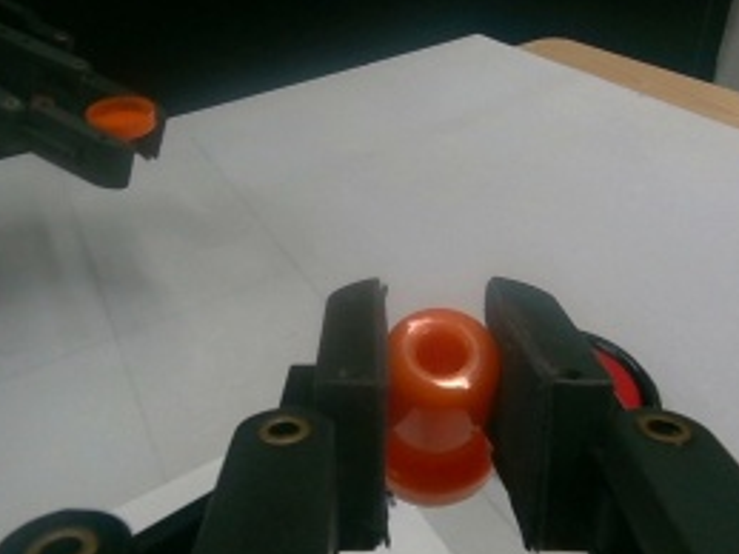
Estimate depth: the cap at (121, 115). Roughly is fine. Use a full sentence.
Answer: From the lens, the cap at (121, 115) is about 26 centimetres away.
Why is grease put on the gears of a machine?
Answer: Grease reduces friction and wear between the gear teeth so that they turn smoothly and last longer.
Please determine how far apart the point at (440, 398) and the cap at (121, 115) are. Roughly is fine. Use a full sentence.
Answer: The straight-line distance between the point at (440, 398) and the cap at (121, 115) is 22 centimetres.
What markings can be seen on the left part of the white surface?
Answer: Faint, thin straight lines, like creases or seams, run across it.
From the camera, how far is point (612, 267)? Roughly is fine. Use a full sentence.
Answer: Relative to the camera, point (612, 267) sits at a depth of 29 centimetres.
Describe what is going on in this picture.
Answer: A black two-fingered gripper is holding a shiny orange object with a dimpled top above a white surface. Another dark mechanical part with an orange disc on it reaches in from the upper left, and something red with a black rim is partly hidden behind the right finger. The background beyond the surface is very dark, with a wooden edge at the upper right.
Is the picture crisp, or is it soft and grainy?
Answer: It is rather soft and grainy, with fine detail lost.
